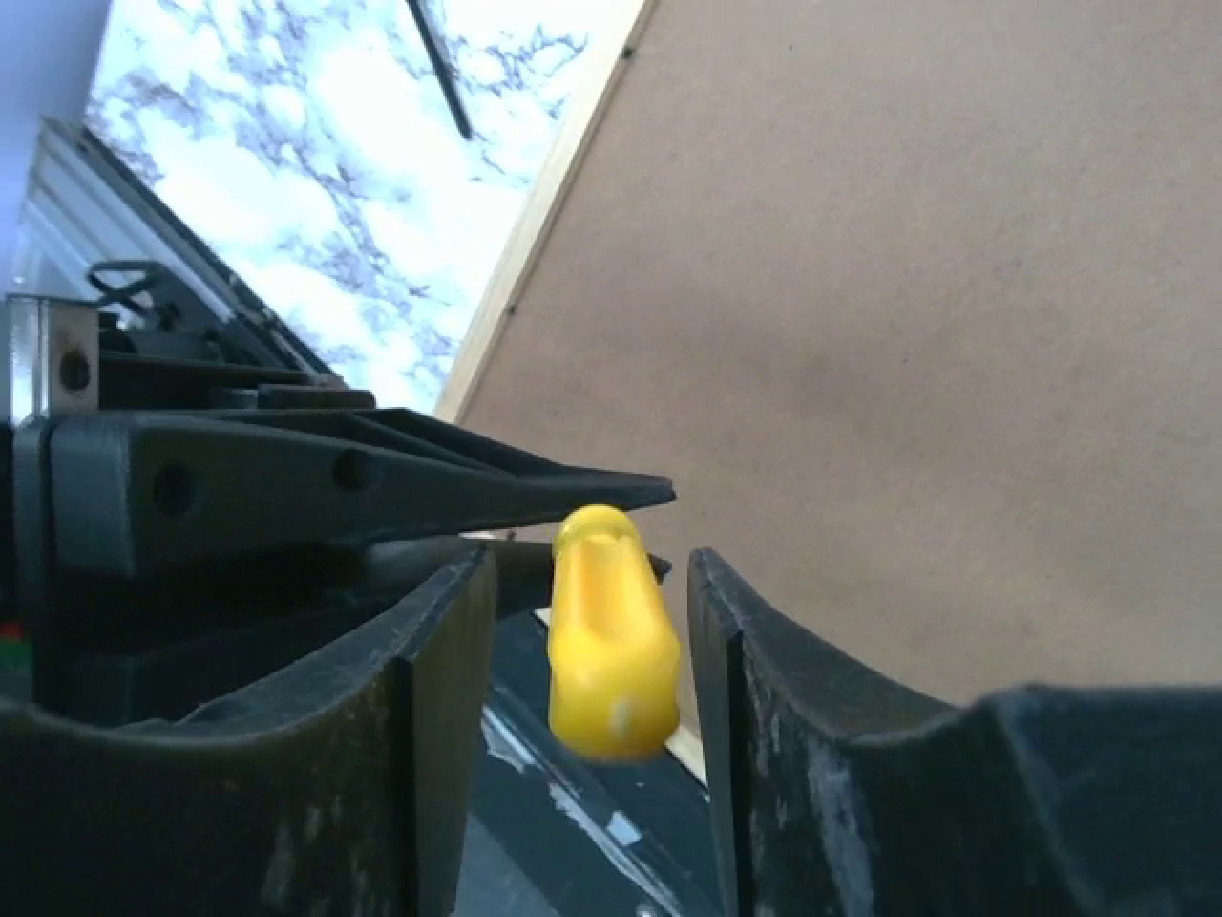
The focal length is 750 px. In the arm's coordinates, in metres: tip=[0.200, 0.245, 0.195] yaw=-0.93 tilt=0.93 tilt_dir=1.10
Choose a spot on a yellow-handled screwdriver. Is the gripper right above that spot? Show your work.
Yellow-handled screwdriver: at (613, 640)
Spot straight below the gripper: (821, 485)
Gap right in the image ≈ 0.030 m, after correcting for the viewing angle (in raw pixels, the point is left of the landing spot)
Gap up in the image ≈ -0.001 m
Image right, in the arm's axes = (cos(yaw), sin(yaw)) = (cos(-0.93), sin(-0.93)) = (0.598, -0.802)
Image up, in the arm's axes = (-sin(yaw), cos(yaw)) = (0.802, 0.598)
Move = gap right · image right + gap up · image up = 0.030 · (0.598, -0.802) + (-0.001) · (0.802, 0.598) = (0.017, -0.025) m
Target = tip + move = (0.200, 0.245) + (0.017, -0.025) = (0.217, 0.220) m
Distance to move = √(0.017² + (-0.025)²) = 0.030 m
Lined up (within 0.02 m)? 0.030 ≥ 0.02, so no
